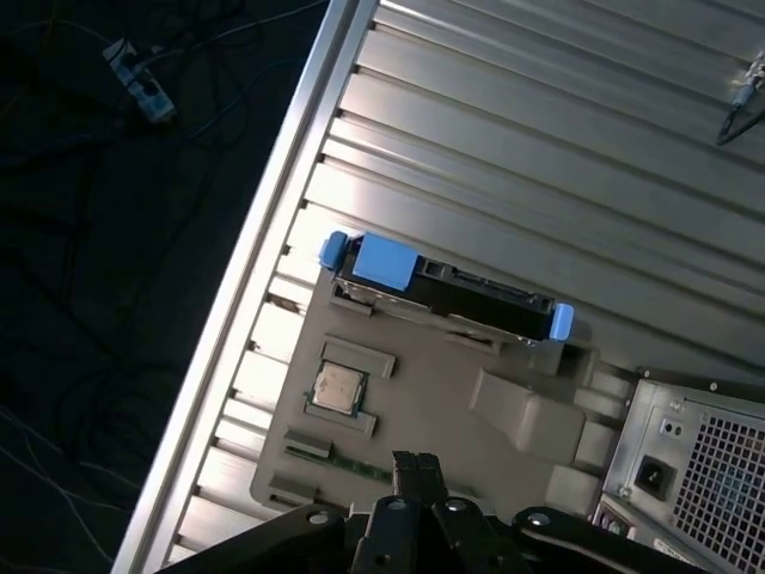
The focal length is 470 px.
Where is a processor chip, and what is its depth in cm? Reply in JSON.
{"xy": [338, 383], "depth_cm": 35.4}
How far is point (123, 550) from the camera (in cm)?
35.6
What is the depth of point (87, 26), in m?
1.19
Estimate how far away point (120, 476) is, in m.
1.15
